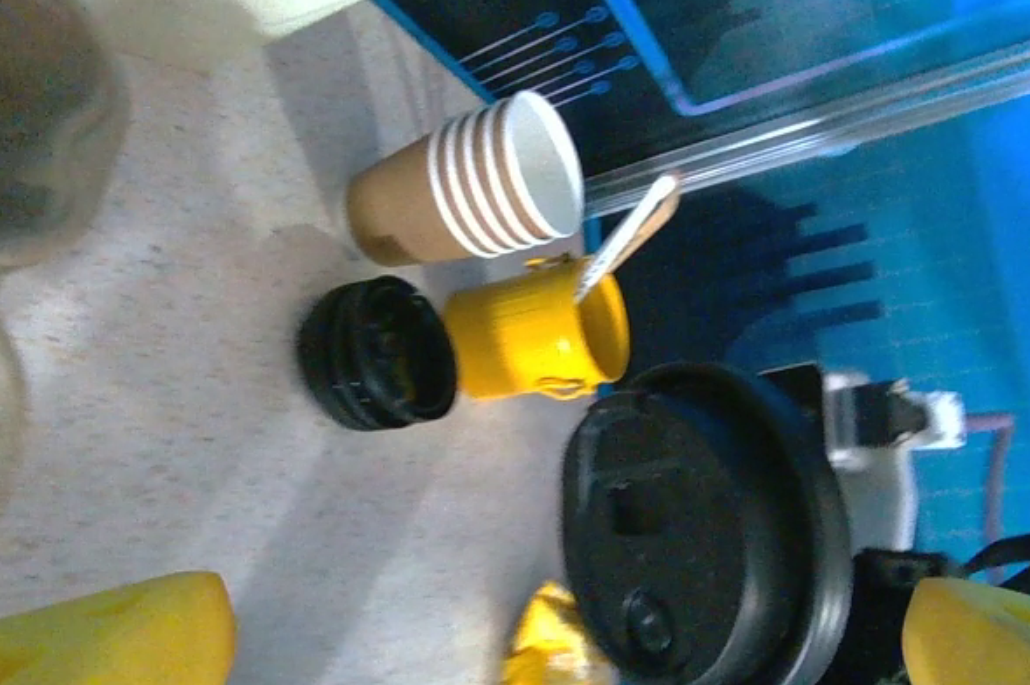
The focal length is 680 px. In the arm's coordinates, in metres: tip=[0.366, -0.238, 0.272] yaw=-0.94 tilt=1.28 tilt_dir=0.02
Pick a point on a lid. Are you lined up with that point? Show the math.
Lid: pixel (705, 540)
Where the gripper would land, going straight down: left of the image
Offset right in the image ≈ 0.060 m
Offset up in the image ≈ 0.019 m
Image right, in the arm's axes = (cos(yaw), sin(yaw)) = (cos(-0.94), sin(-0.94)) = (0.590, -0.808)
Image up, in the arm's axes = (-sin(yaw), cos(yaw)) = (0.808, 0.590)
Move = offset right × image right + offset up × image up = 0.060 × (0.590, -0.808) + 0.019 × (0.808, 0.590) = (0.051, -0.037) m
New position = tip + move = (0.366, -0.238) + (0.051, -0.037) = (0.417, -0.275) m
Distance to move = √(0.051² + (-0.037)²) = 0.063 m
Lined up (within 0.02 m)? 0.063 ≥ 0.02, so no
